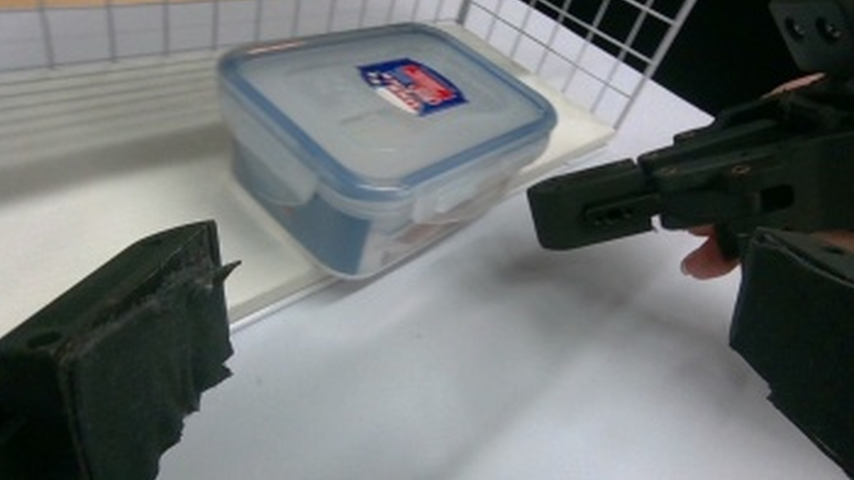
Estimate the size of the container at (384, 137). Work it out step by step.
Real span ~ 13.1 cm
Edge pixels: (235, 172), (556, 122)
Span in the image = sqrt((556 - 235)**2 + (172 - 122)**2) = 325 px
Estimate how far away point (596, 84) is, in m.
0.433
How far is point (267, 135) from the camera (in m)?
0.178
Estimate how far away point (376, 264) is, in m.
0.194
